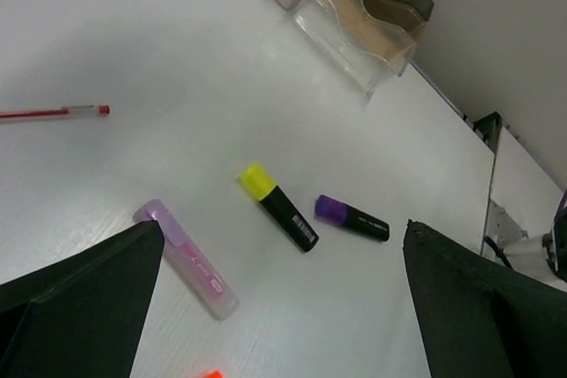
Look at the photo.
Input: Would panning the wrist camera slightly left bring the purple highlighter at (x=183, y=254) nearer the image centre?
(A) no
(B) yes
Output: B
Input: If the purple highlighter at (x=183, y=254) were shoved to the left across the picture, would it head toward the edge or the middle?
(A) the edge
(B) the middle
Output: A
